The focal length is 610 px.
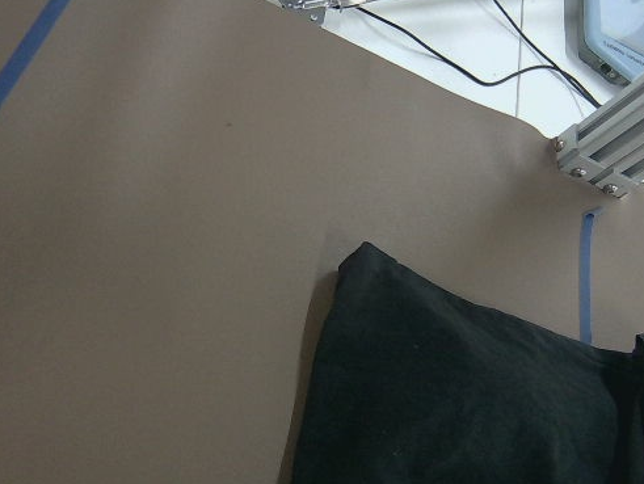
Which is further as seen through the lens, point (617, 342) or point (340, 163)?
point (617, 342)

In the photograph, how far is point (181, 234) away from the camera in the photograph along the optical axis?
33.8 cm

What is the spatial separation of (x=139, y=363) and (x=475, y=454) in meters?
0.19

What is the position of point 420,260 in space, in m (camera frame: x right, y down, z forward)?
(0.064, 0.012, 0.397)

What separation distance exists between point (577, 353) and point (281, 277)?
0.21 m

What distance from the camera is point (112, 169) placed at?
13.29 inches

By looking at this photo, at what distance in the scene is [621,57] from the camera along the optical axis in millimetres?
743

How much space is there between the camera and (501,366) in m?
0.38

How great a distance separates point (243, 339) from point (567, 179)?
11.81 inches

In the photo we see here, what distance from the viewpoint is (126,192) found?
0.34 meters

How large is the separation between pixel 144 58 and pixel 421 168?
0.20 meters

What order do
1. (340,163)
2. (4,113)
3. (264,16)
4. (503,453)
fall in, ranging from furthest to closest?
(264,16) > (340,163) > (503,453) > (4,113)

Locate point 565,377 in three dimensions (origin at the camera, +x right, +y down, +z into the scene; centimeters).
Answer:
(15.7, 8.7, 39.2)

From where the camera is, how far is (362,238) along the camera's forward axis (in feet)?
1.27

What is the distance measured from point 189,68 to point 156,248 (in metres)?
0.13

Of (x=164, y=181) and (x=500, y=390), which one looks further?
(x=500, y=390)

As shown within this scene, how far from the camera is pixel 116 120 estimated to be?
1.151 feet

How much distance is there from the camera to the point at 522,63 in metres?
0.71

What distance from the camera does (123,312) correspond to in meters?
0.31

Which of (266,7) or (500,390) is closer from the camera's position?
(500,390)

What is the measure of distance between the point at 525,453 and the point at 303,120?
25.0 cm

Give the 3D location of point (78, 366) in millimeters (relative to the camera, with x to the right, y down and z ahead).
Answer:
(-115, 59, 289)

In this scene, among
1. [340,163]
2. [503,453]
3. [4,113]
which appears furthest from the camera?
[340,163]
